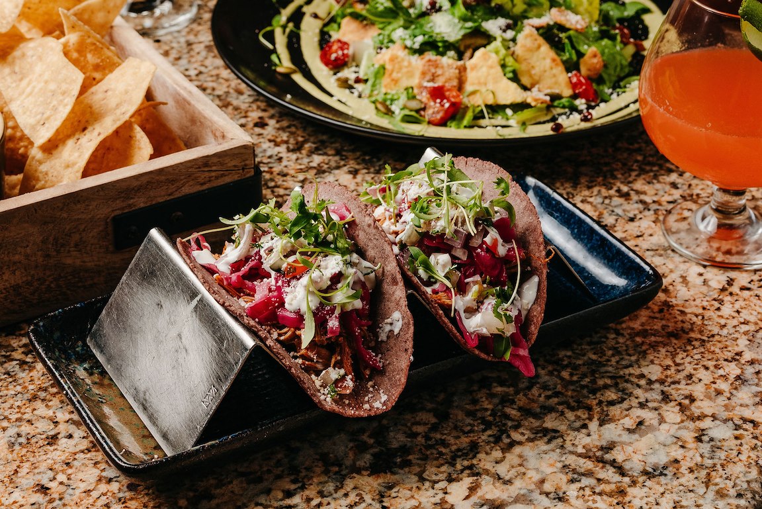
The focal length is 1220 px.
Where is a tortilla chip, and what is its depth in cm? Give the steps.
Pixel: (88, 126)
Opposite edges: (25, 191), (149, 61)
Size in the image = √((149 - 25)² + (191 - 61)²) = 180 px
True size ≈ 10.6 cm
Depth = focal length · true size / size in the image = 1220 · 10.6 / 180 = 71.8 cm
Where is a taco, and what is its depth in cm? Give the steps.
Pixel: (316, 295)
Opposite edges: (250, 212), (399, 393)
Size in the image = √((399 - 250)² + (393 - 212)²) = 234 px
True size ≈ 11.1 cm
Depth = focal length · true size / size in the image = 1220 · 11.1 / 234 = 57.9 cm
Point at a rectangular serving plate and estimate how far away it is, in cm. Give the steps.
Pixel: (280, 392)
Opposite edges: (84, 419), (651, 268)
Size in the image = √((651 - 84)² + (419 - 268)²) = 587 px
True size ≈ 29.4 cm
Depth = focal length · true size / size in the image = 1220 · 29.4 / 587 = 61.1 cm
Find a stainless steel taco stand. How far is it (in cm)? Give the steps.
Pixel: (169, 344)
Opposite edges: (148, 235), (192, 445)
Size in the image = √((192 - 148)² + (445 - 235)²) = 215 px
True size ≈ 10.3 cm
Depth = focal length · true size / size in the image = 1220 · 10.3 / 215 = 58.4 cm
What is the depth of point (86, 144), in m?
0.708
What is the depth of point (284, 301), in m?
0.573
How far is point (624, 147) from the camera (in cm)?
85.3
